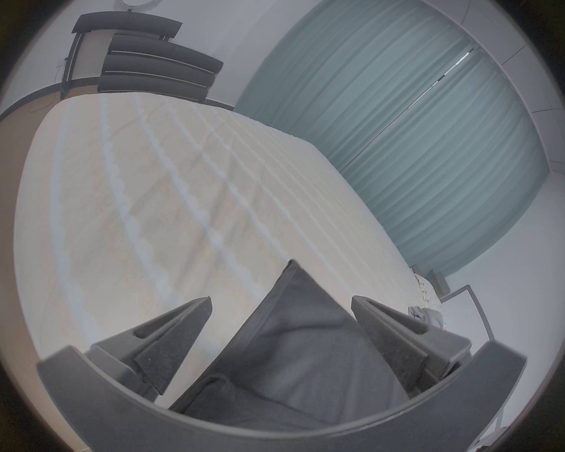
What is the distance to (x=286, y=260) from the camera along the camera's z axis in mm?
225

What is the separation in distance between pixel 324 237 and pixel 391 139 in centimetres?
142.4

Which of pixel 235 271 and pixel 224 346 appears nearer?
pixel 224 346

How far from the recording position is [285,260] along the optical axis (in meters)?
0.222

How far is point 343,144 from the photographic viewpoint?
4.306 ft

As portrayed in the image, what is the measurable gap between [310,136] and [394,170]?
2.930 feet

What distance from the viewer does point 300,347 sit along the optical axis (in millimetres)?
150

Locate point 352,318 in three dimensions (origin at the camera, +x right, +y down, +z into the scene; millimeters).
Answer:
(125, 164, 230)

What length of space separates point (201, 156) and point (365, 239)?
593 millimetres

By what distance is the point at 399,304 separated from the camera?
44.1 centimetres

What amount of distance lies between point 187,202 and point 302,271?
0.605 feet

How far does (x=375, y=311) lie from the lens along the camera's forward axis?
0.067 m

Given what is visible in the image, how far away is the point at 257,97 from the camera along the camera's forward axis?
60.94 inches

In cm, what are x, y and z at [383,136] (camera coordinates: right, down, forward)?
(92.6, -82.2, 110.7)

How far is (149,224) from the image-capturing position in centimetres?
12.6

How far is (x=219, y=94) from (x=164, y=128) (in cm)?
201.3

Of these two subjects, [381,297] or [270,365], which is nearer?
[270,365]

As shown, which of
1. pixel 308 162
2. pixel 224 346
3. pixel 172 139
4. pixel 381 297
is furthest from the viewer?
pixel 308 162

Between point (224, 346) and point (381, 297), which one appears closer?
point (224, 346)

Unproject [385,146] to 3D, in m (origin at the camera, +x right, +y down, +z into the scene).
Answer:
(0.945, -0.725, 1.135)

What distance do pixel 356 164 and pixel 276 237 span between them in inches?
56.53

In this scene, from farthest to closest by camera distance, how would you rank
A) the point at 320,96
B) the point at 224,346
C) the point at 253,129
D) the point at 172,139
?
the point at 320,96, the point at 253,129, the point at 172,139, the point at 224,346

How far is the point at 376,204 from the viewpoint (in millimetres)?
1348
